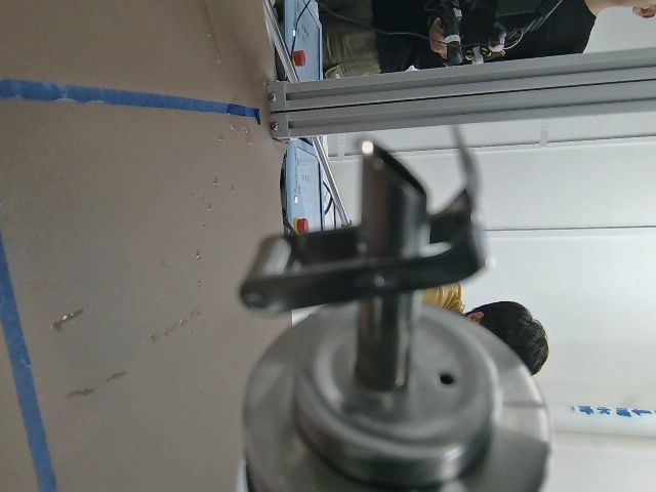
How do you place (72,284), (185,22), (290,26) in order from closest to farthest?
1. (72,284)
2. (185,22)
3. (290,26)

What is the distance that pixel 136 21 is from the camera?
1.091 ft

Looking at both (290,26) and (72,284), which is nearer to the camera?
(72,284)

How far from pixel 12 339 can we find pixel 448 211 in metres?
0.219

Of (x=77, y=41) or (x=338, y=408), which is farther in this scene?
(x=77, y=41)

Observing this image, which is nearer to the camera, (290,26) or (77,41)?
(77,41)

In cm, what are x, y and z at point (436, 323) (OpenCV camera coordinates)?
(4.1, 3.0, 18.0)

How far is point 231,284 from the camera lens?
468 millimetres

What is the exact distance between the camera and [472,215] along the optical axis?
0.149 meters

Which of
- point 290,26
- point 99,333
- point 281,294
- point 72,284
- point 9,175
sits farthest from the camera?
point 290,26

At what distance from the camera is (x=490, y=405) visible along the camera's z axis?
15.5 cm

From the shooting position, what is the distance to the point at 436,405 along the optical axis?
15.3cm

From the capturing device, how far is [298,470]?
148mm

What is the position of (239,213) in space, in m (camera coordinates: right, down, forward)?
(-0.093, -0.032, 0.490)

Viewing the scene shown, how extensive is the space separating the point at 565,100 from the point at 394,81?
17.6 cm

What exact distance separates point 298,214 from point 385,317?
773mm

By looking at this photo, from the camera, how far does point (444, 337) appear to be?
0.572 feet

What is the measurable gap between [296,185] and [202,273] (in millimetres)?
513

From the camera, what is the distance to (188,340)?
0.391m

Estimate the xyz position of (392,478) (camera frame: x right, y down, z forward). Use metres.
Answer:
(0.019, 0.070, 0.141)

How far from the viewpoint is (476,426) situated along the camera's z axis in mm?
149

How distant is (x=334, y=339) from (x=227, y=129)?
344 mm
